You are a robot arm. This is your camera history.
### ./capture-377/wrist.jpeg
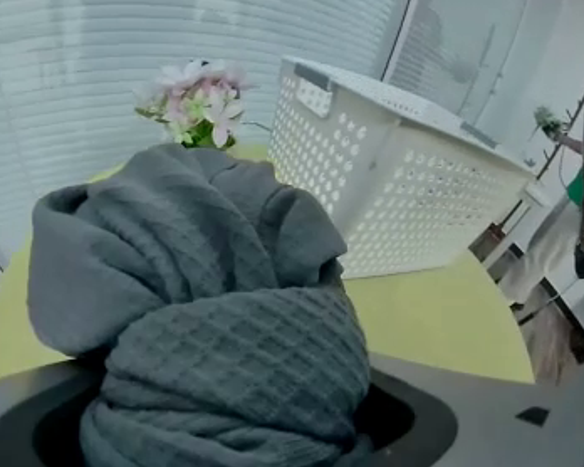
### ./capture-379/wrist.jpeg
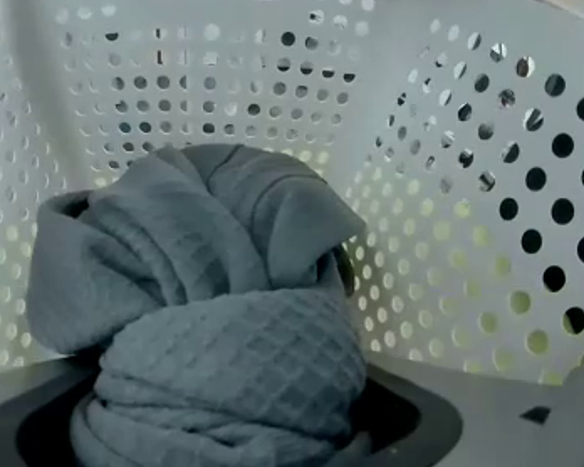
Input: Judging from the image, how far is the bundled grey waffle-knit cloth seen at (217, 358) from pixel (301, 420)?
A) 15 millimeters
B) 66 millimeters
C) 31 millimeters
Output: C
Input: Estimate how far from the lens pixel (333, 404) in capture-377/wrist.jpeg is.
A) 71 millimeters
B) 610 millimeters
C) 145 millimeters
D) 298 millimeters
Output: A
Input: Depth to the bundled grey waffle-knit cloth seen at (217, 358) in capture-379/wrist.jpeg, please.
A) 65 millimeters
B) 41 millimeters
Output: A
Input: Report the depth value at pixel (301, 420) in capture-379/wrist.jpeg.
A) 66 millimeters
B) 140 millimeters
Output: A
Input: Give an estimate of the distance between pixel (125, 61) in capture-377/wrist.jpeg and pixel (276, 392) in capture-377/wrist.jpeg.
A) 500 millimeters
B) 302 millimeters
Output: A
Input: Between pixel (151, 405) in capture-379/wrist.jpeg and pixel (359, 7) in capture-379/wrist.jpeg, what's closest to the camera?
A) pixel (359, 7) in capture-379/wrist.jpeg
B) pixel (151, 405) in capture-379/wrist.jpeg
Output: B
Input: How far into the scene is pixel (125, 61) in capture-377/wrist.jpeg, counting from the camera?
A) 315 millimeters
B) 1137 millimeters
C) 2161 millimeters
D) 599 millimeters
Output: A
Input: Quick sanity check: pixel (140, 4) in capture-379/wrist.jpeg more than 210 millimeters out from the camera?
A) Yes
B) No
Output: B
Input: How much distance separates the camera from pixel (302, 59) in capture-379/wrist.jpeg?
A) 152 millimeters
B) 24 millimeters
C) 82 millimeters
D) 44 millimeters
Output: A
